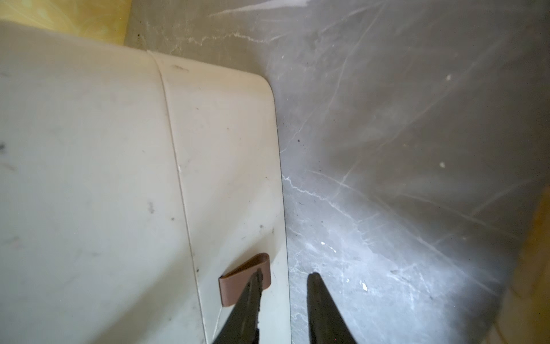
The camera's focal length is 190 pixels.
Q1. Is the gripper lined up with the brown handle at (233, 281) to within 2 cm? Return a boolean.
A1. false

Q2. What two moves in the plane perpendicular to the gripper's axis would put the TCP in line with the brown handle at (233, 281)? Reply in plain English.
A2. The alignment correction needed for the brown handle at (233, 281) in gripper coordinates is 2.9 cm left and 2.1 cm down.

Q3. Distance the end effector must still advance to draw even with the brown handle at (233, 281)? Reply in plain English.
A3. The axial distance from the jaws to the brown handle at (233, 281) is 1.6 cm.

